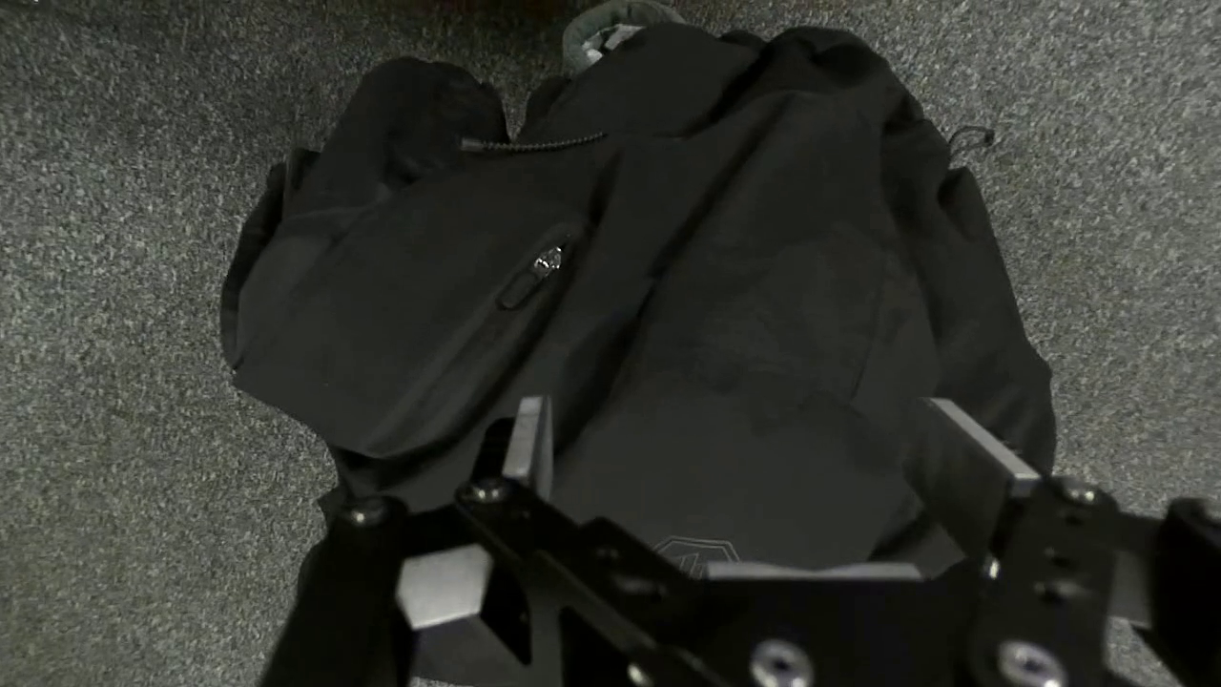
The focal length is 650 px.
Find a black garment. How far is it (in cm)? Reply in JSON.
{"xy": [774, 299], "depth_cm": 26.7}
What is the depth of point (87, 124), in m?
0.949
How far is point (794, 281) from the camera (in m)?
0.271
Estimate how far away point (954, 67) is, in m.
1.005
